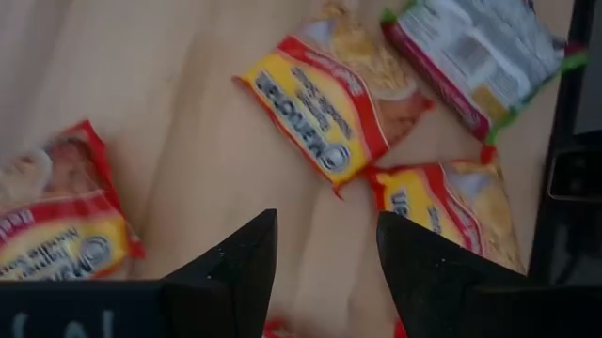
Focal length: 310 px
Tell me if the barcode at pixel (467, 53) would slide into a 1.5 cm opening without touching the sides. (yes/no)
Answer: No.
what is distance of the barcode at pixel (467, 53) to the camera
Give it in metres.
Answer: 0.247 m.
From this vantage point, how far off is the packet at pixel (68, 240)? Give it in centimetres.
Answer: 22.1 cm.
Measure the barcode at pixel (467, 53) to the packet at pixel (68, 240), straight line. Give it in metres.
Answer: 0.341 m.
